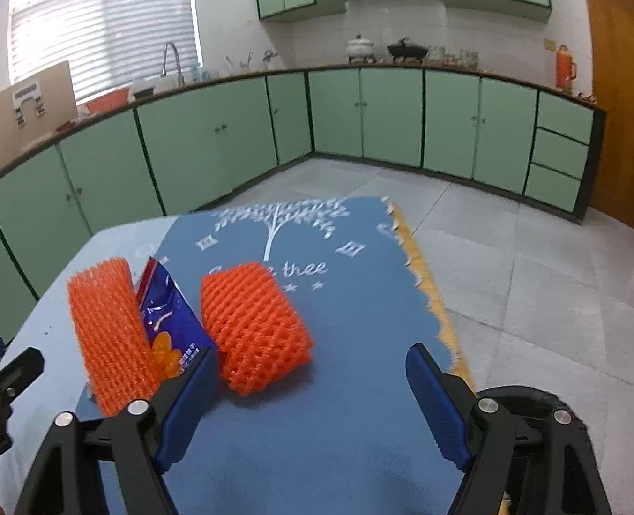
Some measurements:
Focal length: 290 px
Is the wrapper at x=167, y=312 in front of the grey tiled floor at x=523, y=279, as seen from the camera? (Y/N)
Y
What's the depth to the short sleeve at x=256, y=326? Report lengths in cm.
18.7 centimetres
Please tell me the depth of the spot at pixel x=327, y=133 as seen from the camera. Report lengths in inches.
85.0 inches
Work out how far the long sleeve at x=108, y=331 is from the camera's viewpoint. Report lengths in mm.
159 millimetres
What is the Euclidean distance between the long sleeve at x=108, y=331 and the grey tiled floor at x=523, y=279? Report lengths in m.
1.283 metres
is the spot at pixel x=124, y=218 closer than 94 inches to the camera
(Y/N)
Y
